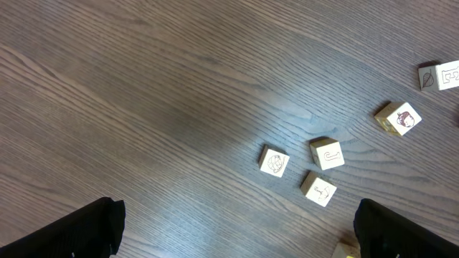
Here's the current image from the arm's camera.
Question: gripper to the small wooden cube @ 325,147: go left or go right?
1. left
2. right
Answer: 2. right

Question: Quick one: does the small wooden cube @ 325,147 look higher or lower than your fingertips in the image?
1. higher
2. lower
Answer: 1. higher

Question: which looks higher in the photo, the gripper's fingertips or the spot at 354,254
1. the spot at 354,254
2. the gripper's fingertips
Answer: 2. the gripper's fingertips

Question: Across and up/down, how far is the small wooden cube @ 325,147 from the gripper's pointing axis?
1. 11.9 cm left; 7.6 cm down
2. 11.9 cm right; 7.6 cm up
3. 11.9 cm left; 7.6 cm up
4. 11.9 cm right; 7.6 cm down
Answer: 4. 11.9 cm right; 7.6 cm down

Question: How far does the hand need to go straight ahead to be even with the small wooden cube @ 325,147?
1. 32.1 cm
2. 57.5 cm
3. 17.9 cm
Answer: 3. 17.9 cm

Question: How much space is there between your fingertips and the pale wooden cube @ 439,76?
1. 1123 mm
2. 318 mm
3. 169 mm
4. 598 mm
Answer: 2. 318 mm

